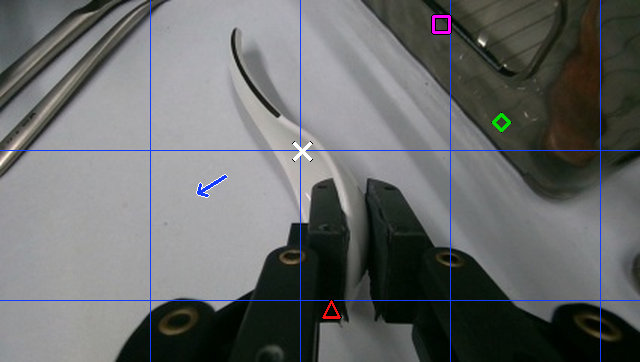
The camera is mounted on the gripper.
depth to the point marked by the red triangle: 73 millimetres
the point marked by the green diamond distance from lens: 115 millimetres
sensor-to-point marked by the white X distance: 112 millimetres
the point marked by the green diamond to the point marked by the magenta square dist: 42 millimetres
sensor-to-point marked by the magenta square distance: 119 millimetres
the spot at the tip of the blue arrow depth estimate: 136 millimetres
